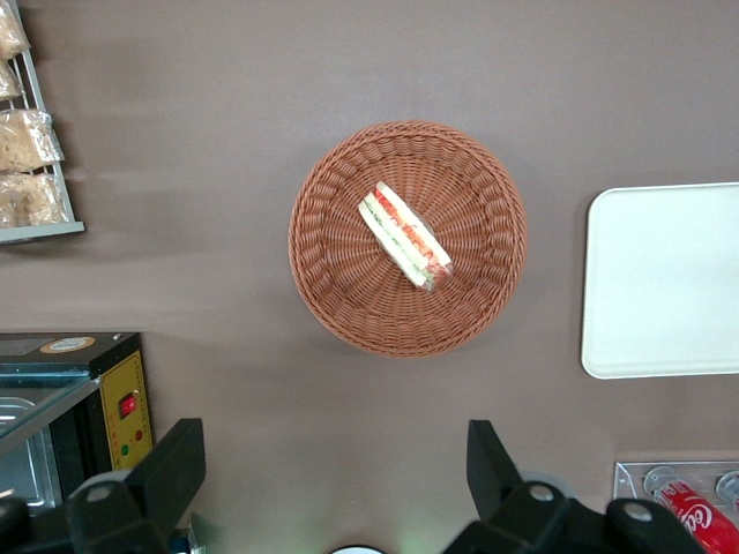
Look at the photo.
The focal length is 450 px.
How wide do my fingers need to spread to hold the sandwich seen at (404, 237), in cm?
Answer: 5.4cm
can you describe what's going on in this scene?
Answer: a grey surface is seen from above, with a wrapped sandwich in a round woven basket near the middle. around it are a pale tray on the right, a rack of bagged items at the upper left, a black and yellow appliance at the lower left and red-labelled bottles in a clear container at the lower right. two black gripper fingers poke in from the bottom.
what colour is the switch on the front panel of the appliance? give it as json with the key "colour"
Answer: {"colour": "red"}
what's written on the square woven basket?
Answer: the woven basket is round, not square, and there's no writing visible on it.
